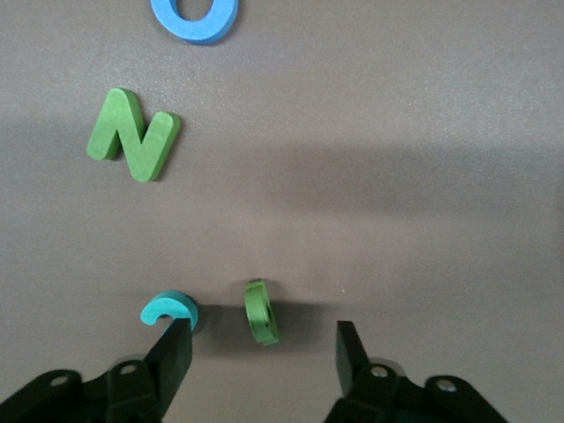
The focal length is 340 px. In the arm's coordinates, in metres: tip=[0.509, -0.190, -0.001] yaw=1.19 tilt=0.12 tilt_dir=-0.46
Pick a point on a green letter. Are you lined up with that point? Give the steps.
Green letter: pixel (262, 311)
Going straight down, the gripper lands at: (263, 344)
Offset right in the picture ≈ 0.001 m
Offset up in the picture ≈ 0.026 m
Picture right, in the arm's axes = (cos(yaw), sin(yaw)) = (cos(1.19), sin(1.19)) = (0.372, 0.928)
Picture up, in the arm's axes = (-sin(yaw), cos(yaw)) = (-0.928, 0.372)
Move = offset right × picture right + offset up × picture up = 0.001 × (0.372, 0.928) + 0.026 × (-0.928, 0.372) = (-0.024, 0.011) m
New position = tip + move = (0.509, -0.190) + (-0.024, 0.011) = (0.485, -0.179) m
Length of the move = √((-0.024)² + 0.011²) = 0.026 m
Lined up (within 0.02 m)? 0.026 ≥ 0.02, so no
